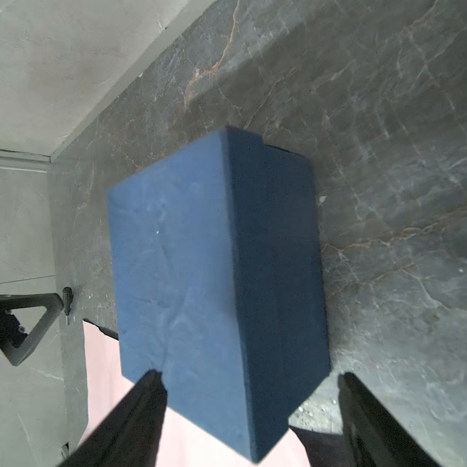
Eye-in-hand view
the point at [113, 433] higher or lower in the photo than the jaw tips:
Lower.
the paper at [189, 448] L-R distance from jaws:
Left by 2.4 in.
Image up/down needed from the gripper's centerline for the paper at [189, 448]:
Down.
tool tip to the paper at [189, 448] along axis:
3.5 in.
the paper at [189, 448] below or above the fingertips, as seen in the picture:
Below.
